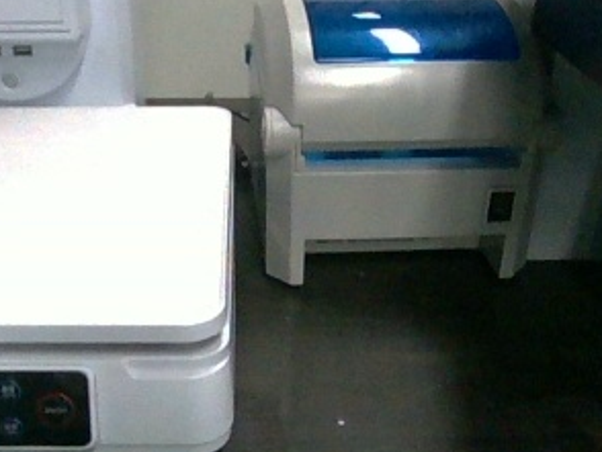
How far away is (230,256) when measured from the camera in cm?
41.4

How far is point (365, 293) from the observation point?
526mm

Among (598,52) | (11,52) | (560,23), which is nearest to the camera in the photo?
(598,52)

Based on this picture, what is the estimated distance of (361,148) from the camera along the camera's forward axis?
51.8cm

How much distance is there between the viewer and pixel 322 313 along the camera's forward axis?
0.507m

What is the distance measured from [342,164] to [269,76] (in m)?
0.072

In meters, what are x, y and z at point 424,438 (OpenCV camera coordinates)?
(0.060, 0.105, 0.407)

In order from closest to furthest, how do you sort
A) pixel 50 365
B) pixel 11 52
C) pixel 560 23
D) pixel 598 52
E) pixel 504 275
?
pixel 50 365 < pixel 598 52 < pixel 560 23 < pixel 504 275 < pixel 11 52

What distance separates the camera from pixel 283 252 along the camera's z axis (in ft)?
1.748

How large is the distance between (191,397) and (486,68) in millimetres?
265

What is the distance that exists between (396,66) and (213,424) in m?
0.241

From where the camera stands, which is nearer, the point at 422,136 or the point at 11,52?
the point at 422,136

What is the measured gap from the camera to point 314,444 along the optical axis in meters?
0.401

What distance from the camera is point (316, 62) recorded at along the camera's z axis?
19.68 inches

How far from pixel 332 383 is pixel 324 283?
0.333ft

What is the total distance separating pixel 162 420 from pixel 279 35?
0.866 feet

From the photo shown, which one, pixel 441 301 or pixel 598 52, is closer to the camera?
pixel 598 52

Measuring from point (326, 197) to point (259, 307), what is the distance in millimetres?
82

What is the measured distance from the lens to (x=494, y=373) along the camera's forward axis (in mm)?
458

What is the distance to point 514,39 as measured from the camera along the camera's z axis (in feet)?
1.637

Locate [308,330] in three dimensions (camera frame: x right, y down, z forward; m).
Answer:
(0.004, 0.062, 0.491)

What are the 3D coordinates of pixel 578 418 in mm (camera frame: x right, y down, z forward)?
(139, 98, 426)

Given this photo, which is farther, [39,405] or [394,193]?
[394,193]
